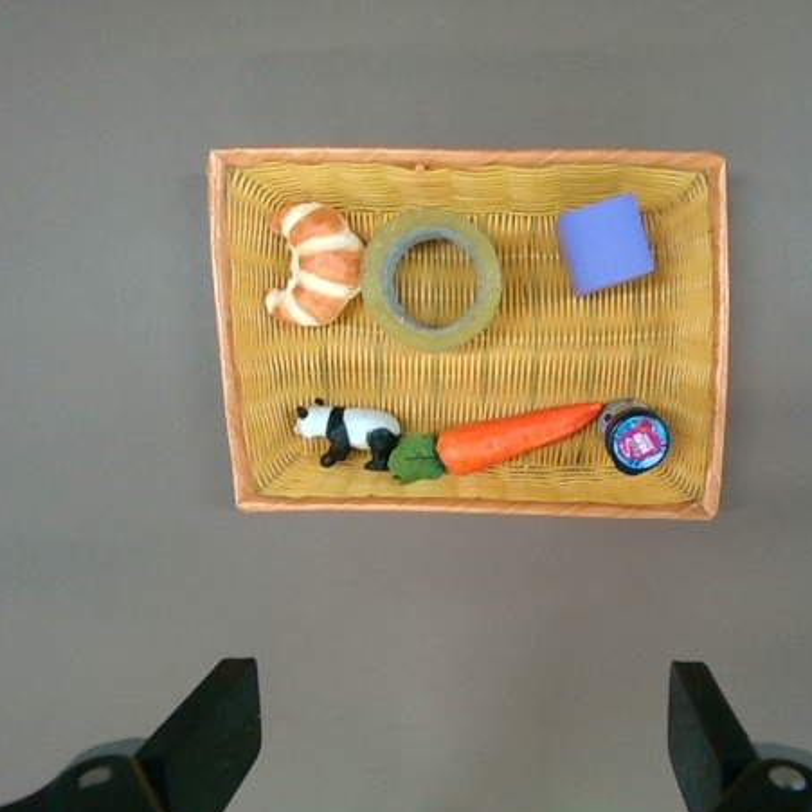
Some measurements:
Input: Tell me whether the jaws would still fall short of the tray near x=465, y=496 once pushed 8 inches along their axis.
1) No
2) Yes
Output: 2
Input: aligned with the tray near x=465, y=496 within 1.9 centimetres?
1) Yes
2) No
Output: 2
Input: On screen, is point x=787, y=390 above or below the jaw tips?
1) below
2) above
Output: 2
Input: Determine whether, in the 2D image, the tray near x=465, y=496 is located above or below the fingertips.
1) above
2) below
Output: 1
